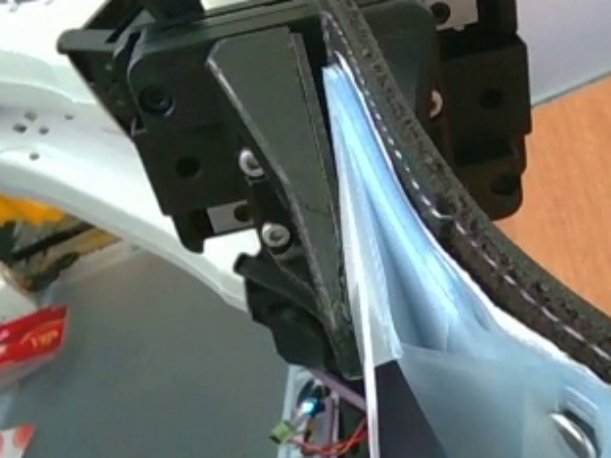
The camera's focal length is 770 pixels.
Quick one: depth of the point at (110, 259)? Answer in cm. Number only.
86.2

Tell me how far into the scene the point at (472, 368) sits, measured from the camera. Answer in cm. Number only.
9.1

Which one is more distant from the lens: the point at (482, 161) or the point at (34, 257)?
point at (34, 257)

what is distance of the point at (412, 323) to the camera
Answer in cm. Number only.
10.0

